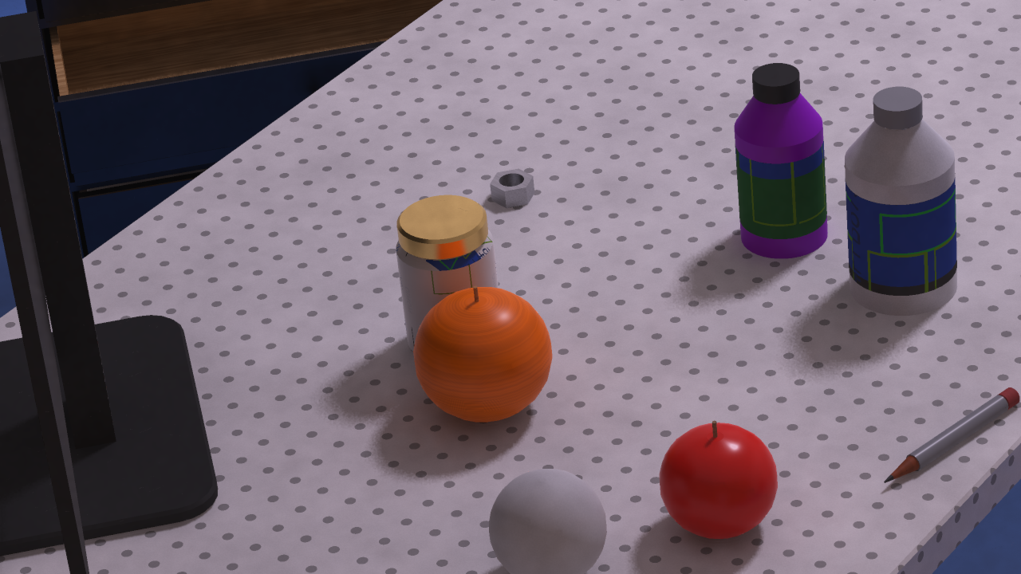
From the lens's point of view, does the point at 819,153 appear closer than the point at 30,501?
No

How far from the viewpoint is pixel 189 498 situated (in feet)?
6.604

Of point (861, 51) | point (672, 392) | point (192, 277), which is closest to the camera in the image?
point (672, 392)

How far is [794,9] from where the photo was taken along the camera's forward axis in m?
2.472

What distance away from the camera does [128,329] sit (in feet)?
7.130

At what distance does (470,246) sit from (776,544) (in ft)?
0.926

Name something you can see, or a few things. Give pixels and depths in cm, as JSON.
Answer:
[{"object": "ball", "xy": [547, 524], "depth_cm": 188.6}, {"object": "marker", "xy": [956, 433], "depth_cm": 200.0}]

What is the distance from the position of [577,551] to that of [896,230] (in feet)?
1.102

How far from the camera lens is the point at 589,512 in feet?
6.222

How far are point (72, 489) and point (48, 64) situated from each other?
5.560 ft

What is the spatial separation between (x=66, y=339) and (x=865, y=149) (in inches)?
19.69

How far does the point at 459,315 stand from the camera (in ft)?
6.670

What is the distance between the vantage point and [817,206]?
218.2 centimetres

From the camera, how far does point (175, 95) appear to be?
330.9 cm

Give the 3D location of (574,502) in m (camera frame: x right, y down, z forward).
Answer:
(0.036, 0.120, 1.893)

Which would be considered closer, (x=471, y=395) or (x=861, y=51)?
(x=471, y=395)

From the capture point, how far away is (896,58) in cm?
239.8

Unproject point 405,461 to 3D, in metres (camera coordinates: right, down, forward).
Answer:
(-0.063, 0.105, 2.042)
